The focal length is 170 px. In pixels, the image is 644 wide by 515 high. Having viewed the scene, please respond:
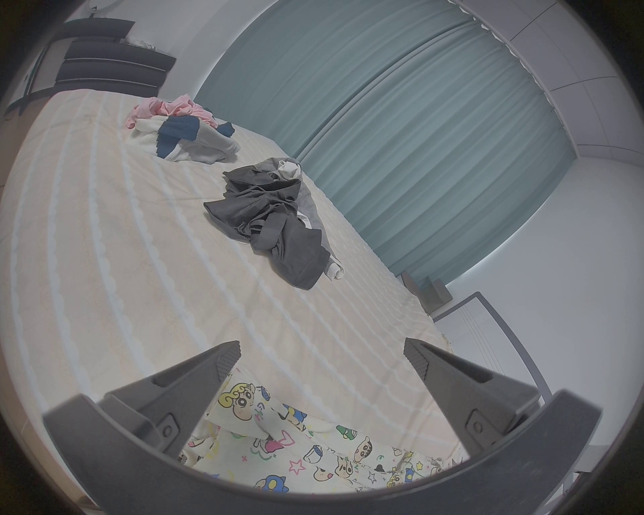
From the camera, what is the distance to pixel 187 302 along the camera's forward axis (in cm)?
20.1

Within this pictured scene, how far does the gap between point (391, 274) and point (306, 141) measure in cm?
123.1

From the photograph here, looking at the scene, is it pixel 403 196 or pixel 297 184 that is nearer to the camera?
pixel 297 184

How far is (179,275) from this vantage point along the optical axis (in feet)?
0.702

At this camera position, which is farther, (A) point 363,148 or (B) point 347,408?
(A) point 363,148

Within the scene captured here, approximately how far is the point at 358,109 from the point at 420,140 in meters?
0.527

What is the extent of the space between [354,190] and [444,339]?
3.977 feet

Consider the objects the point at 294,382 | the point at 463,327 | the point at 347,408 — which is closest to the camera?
the point at 294,382

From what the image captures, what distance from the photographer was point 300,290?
0.398m

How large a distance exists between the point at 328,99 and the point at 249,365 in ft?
5.484

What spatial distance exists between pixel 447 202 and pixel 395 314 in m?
1.065

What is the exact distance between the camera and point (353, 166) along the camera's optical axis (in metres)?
1.269

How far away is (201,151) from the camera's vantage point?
38.4 centimetres

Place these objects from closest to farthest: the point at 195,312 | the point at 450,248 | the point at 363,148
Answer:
the point at 195,312
the point at 363,148
the point at 450,248

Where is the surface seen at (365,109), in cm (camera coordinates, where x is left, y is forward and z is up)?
(-33.8, 106.5, 113.7)

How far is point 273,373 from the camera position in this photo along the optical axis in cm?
22.8

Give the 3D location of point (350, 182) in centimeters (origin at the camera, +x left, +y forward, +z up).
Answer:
(-23.5, 132.4, 60.5)

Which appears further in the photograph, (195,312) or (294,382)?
(294,382)

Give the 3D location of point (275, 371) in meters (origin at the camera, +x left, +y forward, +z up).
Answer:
(0.070, 0.232, -0.174)

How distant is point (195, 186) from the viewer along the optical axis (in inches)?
13.33

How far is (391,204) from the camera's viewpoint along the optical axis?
4.281 feet

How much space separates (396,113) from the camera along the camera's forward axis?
101.3cm
